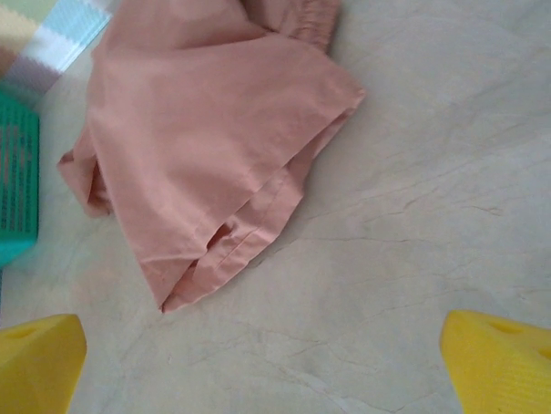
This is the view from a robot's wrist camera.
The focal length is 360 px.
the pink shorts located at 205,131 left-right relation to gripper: Left.
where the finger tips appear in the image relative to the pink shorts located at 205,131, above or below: Below.
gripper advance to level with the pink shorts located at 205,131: 21.6 cm.
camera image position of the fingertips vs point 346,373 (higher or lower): Higher.
